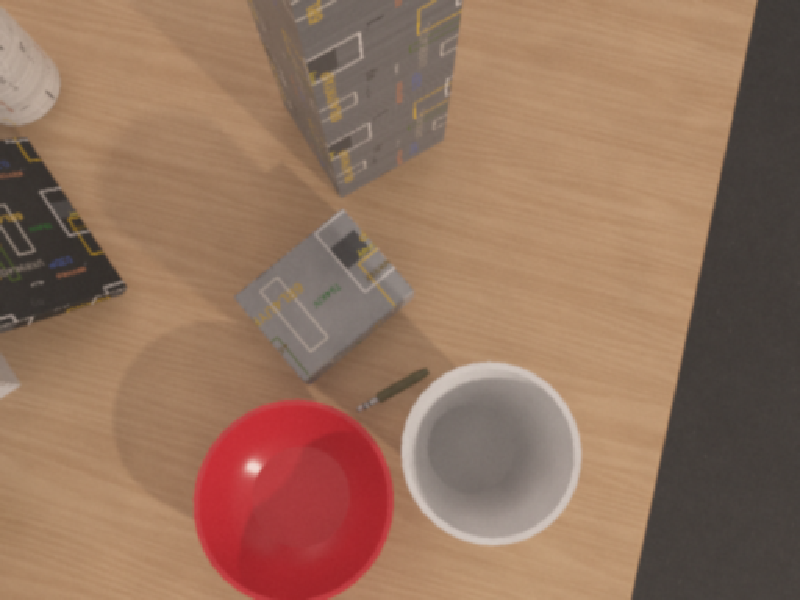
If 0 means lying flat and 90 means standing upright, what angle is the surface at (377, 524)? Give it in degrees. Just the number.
62
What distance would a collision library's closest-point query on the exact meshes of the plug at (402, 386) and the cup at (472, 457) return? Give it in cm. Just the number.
2.0
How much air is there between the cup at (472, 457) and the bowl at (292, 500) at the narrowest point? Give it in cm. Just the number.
1.6
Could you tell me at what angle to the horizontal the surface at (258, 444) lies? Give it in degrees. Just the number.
45
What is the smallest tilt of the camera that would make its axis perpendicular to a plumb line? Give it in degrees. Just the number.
80
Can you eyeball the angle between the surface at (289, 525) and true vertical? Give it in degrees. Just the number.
90
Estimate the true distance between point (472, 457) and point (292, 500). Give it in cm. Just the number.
10.6
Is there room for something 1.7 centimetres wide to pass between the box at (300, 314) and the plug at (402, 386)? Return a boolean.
True
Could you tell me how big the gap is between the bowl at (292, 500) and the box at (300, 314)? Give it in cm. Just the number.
1.2
